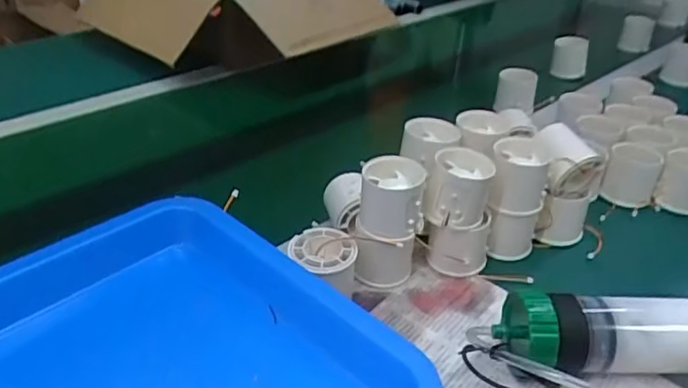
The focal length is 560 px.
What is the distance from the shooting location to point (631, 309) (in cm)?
41.3

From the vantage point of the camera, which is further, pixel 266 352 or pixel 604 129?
pixel 604 129

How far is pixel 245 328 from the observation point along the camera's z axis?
374 millimetres

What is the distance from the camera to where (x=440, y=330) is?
0.447 meters

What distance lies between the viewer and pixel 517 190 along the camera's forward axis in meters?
0.492

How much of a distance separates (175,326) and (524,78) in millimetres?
600

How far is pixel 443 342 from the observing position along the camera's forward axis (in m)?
0.437

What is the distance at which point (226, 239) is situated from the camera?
15.52 inches

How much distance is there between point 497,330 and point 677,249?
283 mm

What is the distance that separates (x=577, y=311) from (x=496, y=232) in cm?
12.6

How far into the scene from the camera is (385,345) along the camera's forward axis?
31.8 cm

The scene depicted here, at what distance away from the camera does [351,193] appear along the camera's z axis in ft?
1.691

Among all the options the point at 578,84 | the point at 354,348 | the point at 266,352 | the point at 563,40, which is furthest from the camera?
the point at 578,84

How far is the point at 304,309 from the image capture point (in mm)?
354

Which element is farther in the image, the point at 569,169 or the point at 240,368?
the point at 569,169

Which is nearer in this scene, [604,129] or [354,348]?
[354,348]

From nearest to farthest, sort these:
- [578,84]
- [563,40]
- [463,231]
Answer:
[463,231]
[563,40]
[578,84]

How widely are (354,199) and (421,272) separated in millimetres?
89

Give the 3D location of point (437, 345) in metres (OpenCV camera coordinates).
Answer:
(0.072, 0.117, 0.435)

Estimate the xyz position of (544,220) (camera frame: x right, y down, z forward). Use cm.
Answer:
(18.7, 2.4, 52.3)

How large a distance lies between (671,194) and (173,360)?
1.749ft

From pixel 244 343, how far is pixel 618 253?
0.392 metres

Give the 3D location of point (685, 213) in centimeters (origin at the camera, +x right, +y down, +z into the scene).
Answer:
(36.5, 2.1, 60.0)
